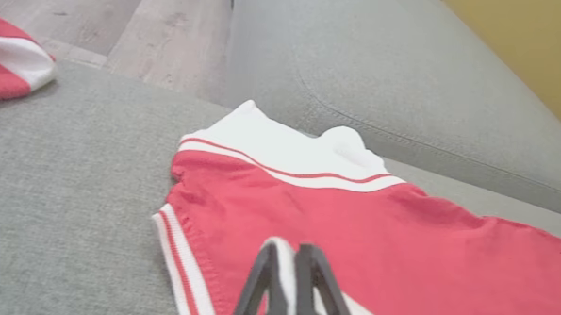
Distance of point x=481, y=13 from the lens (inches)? 51.0 inches
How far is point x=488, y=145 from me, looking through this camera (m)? 0.589 metres
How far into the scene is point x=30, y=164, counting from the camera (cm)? 22.2 centimetres
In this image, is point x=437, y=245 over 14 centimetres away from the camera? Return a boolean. true
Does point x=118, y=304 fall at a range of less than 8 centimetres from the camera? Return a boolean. false
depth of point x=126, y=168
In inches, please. 9.6 inches
